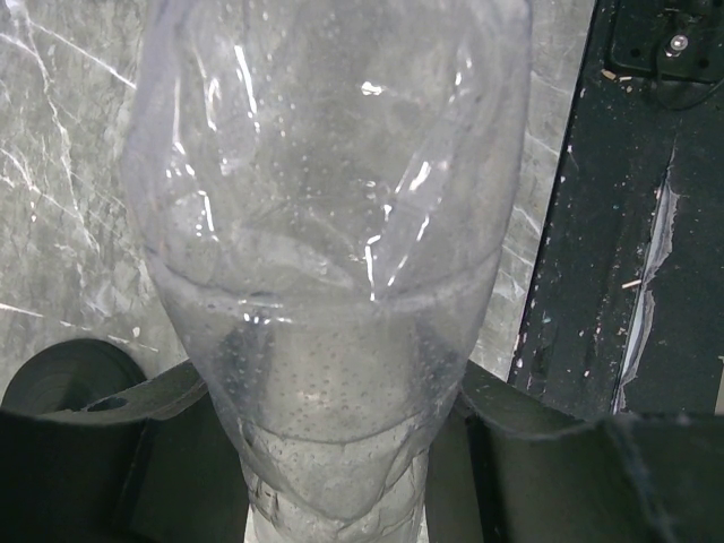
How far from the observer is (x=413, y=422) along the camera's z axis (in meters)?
0.064

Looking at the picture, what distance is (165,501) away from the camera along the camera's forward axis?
0.073 m

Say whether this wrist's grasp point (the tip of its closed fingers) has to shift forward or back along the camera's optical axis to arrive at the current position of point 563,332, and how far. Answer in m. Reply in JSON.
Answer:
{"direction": "forward", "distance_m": 0.129}

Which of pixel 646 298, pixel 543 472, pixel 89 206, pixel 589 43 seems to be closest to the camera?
pixel 543 472

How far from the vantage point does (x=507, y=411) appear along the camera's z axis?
74mm

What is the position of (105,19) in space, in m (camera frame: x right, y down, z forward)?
(-0.196, -0.196, 0.337)

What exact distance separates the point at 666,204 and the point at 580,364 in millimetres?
114

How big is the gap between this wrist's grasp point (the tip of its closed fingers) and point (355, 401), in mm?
91

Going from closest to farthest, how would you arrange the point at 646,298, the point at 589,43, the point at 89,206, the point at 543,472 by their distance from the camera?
the point at 543,472
the point at 646,298
the point at 589,43
the point at 89,206

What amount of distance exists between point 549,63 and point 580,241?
0.396ft

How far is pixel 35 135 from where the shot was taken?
33.7 centimetres

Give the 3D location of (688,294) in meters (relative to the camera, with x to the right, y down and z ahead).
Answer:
(0.200, 0.012, 0.267)

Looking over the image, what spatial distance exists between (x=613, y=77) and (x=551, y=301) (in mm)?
152

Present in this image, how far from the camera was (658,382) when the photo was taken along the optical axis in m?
0.265

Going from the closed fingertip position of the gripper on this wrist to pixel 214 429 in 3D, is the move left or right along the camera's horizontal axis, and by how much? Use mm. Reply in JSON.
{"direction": "left", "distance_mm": 26}

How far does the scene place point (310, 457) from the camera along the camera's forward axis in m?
0.060

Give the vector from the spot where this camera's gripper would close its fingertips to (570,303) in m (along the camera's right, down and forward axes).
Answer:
(0.139, 0.001, 0.129)

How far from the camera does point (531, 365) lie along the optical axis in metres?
0.279

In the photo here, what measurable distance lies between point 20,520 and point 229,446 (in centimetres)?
5.6

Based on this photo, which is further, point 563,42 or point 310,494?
point 563,42

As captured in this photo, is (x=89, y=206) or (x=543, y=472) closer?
(x=543, y=472)

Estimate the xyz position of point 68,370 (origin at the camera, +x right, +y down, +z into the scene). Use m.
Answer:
(-0.201, 0.066, 0.302)

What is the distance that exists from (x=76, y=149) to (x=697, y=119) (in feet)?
1.408

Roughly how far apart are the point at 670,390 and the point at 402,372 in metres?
0.278

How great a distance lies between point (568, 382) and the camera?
0.275 meters

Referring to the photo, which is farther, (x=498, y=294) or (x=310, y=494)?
(x=498, y=294)

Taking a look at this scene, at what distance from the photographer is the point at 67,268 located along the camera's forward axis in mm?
325
